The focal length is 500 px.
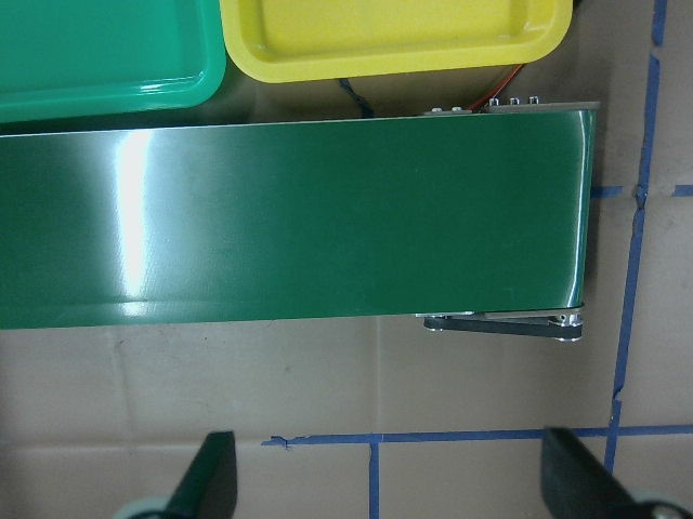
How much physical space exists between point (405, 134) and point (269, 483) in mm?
379

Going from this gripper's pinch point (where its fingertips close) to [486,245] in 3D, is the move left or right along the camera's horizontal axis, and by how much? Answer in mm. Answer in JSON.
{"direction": "right", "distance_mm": 90}

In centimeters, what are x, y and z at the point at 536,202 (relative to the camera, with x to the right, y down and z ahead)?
(13.5, -3.9, 36.9)

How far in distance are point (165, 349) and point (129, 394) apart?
0.202ft

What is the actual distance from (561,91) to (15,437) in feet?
2.003

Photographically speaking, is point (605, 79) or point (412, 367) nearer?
point (605, 79)

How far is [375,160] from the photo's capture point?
1.181 ft

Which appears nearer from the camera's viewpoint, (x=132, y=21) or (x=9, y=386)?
(x=132, y=21)

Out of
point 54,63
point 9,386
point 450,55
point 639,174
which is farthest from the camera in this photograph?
point 9,386

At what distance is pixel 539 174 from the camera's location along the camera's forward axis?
0.363 m

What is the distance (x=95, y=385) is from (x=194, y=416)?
0.099m

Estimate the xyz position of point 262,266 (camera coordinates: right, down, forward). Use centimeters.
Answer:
(-6.9, 0.8, 38.0)

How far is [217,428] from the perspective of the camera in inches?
19.58

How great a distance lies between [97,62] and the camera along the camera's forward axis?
407mm

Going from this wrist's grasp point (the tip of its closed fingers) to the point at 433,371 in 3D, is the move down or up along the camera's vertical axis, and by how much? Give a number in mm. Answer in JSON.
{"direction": "down", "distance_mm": 51}

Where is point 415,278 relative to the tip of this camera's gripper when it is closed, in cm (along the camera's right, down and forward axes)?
(3.7, -4.3, 22.3)

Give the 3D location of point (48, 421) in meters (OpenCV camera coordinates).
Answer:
(-0.303, 0.164, 0.495)

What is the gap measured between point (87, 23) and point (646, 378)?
0.592 metres

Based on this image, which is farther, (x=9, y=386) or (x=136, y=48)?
(x=9, y=386)

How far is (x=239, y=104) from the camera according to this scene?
0.417m

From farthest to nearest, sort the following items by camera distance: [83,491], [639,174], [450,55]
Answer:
[83,491] > [639,174] > [450,55]

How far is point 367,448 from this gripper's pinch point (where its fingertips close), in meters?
0.368

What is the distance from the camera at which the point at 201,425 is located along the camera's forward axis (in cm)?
49.6

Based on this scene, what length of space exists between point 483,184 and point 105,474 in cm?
46.9

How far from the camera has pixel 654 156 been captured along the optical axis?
43.0 centimetres

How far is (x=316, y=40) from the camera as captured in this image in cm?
40.4

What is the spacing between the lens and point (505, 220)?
37.2 centimetres
